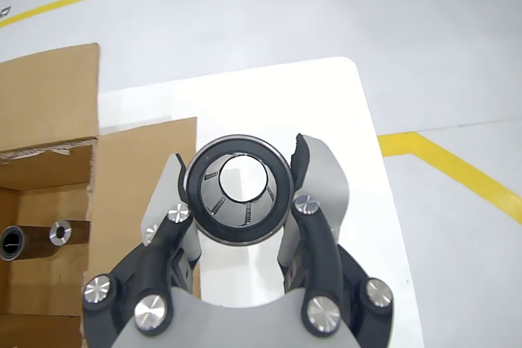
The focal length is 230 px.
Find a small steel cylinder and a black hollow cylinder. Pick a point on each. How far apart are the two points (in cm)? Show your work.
Small steel cylinder: pixel (64, 232), depth: about 34.3 cm
Black hollow cylinder: pixel (18, 242), depth: about 32.7 cm
Difference across the image: about 6.7 cm
Depth difference = 34.3 - 32.7 = 1.6 cm
Total distance = sqrt(difference across the image^2 + depth difference^2) = sqrt(6.7^2 + 1.6^2) = 6.9 cm
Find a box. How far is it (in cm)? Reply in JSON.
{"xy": [27, 156], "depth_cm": 26.3}
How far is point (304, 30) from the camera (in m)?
1.226
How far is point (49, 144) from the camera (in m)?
0.255
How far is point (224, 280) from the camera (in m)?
0.344
